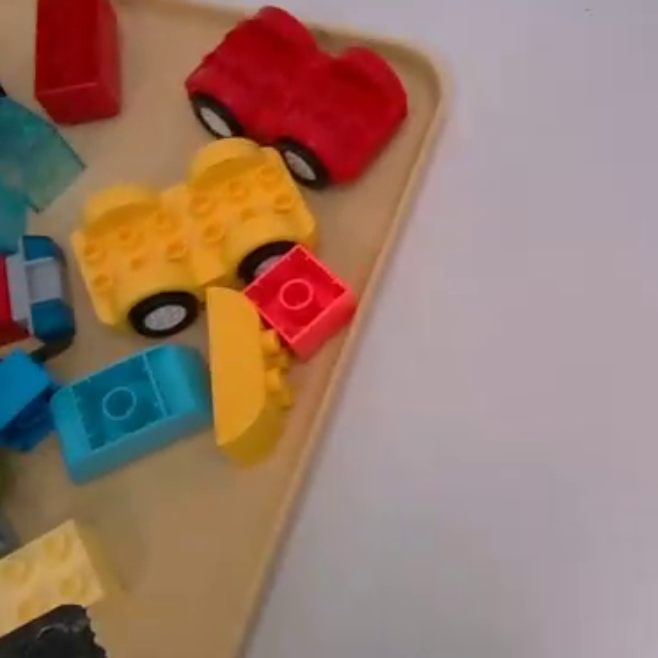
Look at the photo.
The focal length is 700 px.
closer to viewer the tray @ (188,525) vs the red block @ (78,36): the tray
the yellow curved block @ (250,392) long side: 6 centimeters
the yellow curved block @ (250,392) physical width: 3 centimeters
the yellow curved block @ (250,392) observed depth: 25 centimeters
3D dist the tray @ (188,525) to the yellow curved block @ (250,392): 6 centimeters
